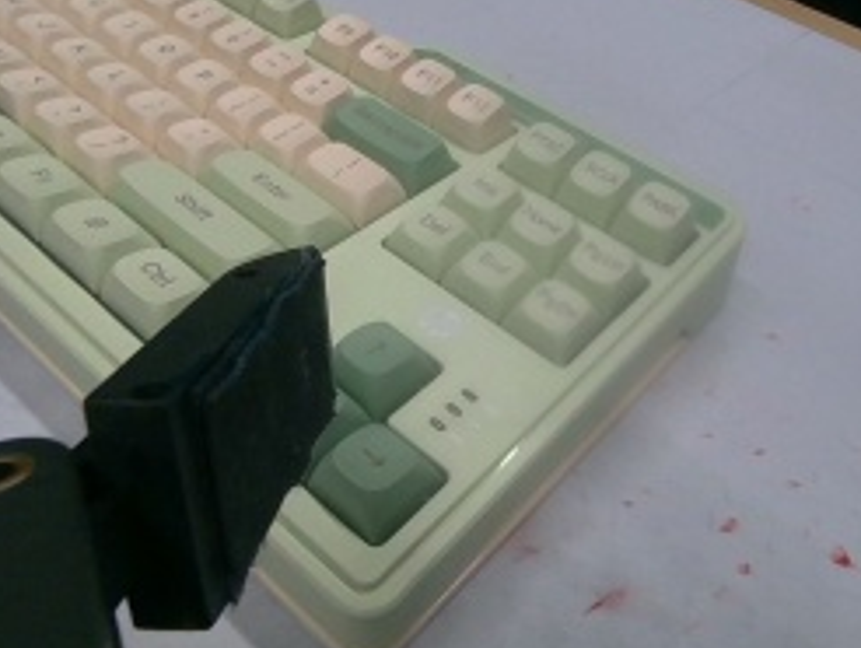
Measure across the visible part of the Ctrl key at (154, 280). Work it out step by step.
Real size ≈ 1.7 cm
Edge pixels: (119, 316), (176, 259)
Apparent size = √((176 − 119)² + (316 − 259)²) = 81 px
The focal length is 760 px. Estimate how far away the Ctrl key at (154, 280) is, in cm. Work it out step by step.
Depth = focal length × real size / apparent size = 760 × 1.7 / 81 = 16.0 cm
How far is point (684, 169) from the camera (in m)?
0.298
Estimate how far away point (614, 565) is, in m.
0.166
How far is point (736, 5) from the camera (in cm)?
44.7
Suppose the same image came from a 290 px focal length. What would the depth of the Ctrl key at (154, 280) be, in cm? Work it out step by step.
Depth = focal length × real size / apparent size = 290 × 1.7 / 81 = 6.1 cm
